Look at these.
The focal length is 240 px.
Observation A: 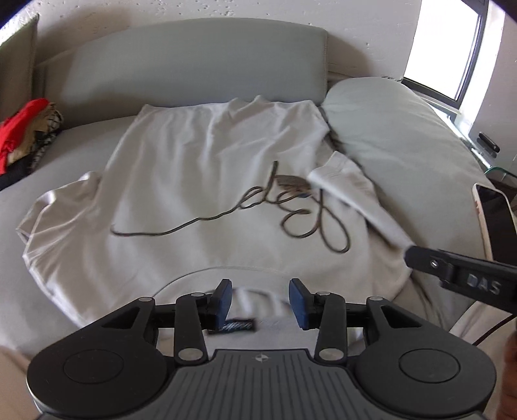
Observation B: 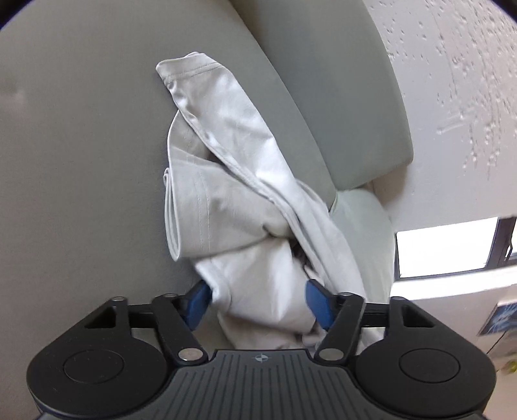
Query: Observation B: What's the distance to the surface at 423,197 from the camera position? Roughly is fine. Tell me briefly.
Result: Around 70 cm.
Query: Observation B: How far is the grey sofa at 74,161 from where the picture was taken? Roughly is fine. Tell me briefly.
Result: About 11 cm.
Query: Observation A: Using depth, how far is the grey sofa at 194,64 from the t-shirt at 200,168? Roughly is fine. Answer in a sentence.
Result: It's about 37 cm.
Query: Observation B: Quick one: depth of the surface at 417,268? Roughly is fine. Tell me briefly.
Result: 108 cm or so.
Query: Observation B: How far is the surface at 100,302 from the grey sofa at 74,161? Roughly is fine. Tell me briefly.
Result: Best guess: 8 cm.
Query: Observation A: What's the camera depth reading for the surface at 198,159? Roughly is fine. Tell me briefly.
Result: Close to 36 cm.
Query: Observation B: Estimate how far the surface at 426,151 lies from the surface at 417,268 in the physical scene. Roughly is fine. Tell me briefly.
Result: 74 cm or so.
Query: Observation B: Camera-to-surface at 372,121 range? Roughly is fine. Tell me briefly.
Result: Somewhere near 48 cm.
